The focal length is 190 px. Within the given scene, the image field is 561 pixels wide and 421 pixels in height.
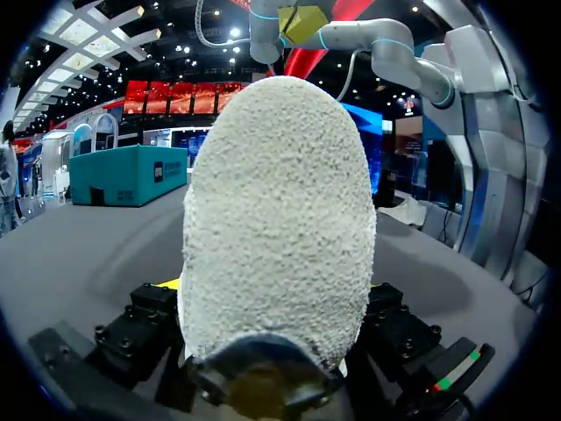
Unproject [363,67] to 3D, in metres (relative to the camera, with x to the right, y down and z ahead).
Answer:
(2.660, -4.275, 3.839)

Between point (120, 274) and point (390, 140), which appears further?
point (390, 140)

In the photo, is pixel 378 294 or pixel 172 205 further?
pixel 172 205

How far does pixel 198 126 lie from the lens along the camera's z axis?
480.8 centimetres

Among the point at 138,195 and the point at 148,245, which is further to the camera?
the point at 138,195

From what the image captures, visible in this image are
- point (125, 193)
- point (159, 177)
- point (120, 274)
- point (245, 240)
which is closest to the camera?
point (245, 240)

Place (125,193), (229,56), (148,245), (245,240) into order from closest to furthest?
(245,240) → (148,245) → (125,193) → (229,56)

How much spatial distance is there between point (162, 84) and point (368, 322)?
667.4cm

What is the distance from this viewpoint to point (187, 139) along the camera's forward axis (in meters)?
4.816

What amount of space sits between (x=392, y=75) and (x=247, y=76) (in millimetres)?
5952

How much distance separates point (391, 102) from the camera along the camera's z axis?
4.098m

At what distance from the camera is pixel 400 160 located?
4061 mm

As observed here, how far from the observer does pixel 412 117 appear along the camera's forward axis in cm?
345.9

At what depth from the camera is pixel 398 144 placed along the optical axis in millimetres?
4043

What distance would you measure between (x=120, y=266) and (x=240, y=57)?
652.1 centimetres

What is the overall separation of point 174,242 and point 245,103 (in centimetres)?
21.9

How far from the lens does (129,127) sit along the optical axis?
13.471ft

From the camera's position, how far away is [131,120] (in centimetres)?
405.7

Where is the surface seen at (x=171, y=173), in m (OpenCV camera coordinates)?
(-0.326, -0.116, 0.516)

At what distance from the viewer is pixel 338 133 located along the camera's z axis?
5.5 centimetres

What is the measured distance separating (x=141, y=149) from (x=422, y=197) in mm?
2400

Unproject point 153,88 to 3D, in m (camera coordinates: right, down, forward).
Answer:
(-3.815, -3.855, 3.984)

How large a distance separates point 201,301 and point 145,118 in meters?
6.461
